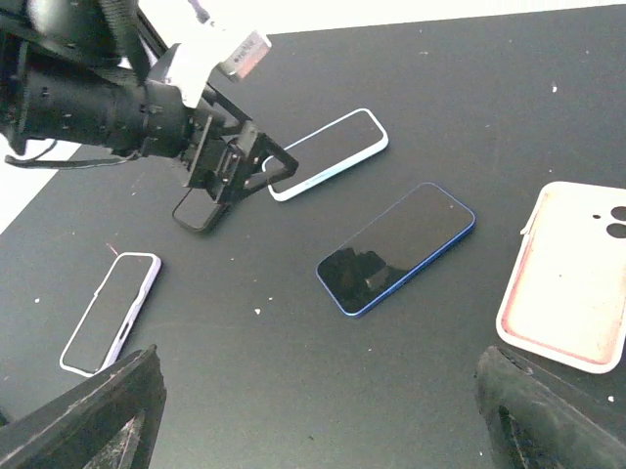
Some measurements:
Looking through the camera, the spot at pixel (280, 406) is about 0.324 m away.
The depth of the spot at pixel (377, 313) is 0.337 m.
In this image, the depth of the spot at pixel (38, 180) is roughly 0.770 m.
The depth of the spot at pixel (453, 321) is 0.308 m.
